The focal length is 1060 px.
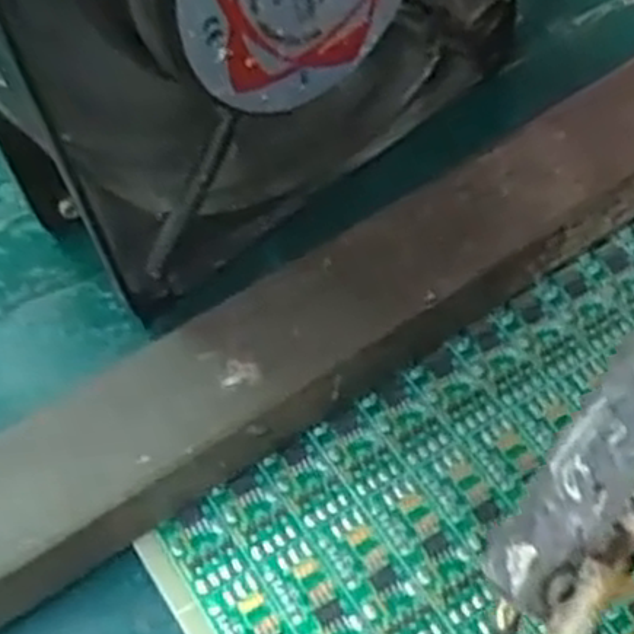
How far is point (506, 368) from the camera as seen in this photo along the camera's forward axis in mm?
222

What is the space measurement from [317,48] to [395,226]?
0.130ft

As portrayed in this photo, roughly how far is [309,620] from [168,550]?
3.2 cm

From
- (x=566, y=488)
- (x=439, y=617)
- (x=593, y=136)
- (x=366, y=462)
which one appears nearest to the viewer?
(x=566, y=488)

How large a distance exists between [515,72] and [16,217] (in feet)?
0.423

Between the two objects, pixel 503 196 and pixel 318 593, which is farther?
pixel 503 196

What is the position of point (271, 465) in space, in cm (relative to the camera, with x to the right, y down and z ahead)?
(-0.9, 3.0, 21.5)

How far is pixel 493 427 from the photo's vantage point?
214mm

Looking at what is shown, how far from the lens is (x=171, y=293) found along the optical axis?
23.8 centimetres

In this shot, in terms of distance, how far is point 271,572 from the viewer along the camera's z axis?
0.202 metres

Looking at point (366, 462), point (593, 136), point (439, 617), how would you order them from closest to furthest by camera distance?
point (439, 617) < point (366, 462) < point (593, 136)

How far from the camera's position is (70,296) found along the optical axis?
0.246m

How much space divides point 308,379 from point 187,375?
0.024 m

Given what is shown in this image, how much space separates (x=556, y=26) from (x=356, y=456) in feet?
0.446

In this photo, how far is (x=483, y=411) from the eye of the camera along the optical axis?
0.711 feet

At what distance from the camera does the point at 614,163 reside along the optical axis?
23.1 cm

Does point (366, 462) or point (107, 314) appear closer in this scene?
point (366, 462)

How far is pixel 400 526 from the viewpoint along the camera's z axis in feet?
0.669

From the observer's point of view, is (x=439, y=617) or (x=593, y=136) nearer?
(x=439, y=617)

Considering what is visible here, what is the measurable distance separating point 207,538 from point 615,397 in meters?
0.098

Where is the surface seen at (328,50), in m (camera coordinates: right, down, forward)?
(0.003, -0.055, 0.226)

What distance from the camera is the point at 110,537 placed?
0.666 ft

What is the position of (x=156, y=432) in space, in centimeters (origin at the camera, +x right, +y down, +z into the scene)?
(-3.0, 2.2, 20.4)
